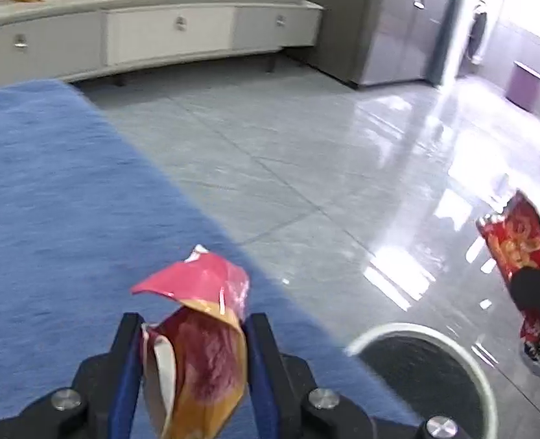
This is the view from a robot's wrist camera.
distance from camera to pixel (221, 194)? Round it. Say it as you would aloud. one hundred eight centimetres
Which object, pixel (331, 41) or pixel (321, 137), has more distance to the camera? pixel (331, 41)
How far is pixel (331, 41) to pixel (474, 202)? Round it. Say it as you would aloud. one hundred thirteen centimetres
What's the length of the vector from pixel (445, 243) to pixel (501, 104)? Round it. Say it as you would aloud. two hundred forty-four centimetres
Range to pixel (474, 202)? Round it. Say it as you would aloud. one hundred thirty-nine centimetres
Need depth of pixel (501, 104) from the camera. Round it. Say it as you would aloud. two hundred eighty-four centimetres
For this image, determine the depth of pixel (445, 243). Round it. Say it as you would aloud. one hundred fourteen centimetres
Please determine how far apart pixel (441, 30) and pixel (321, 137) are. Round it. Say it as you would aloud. one hundred fifty-seven centimetres
